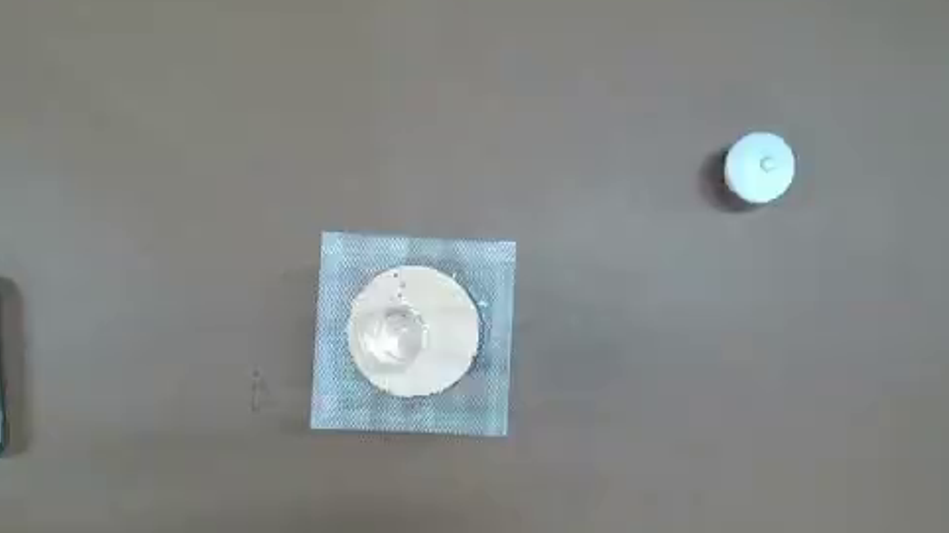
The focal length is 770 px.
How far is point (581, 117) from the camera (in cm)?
59.4
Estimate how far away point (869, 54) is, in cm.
58.4
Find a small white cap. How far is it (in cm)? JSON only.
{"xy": [759, 168], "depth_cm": 56.5}
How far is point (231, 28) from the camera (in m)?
0.599
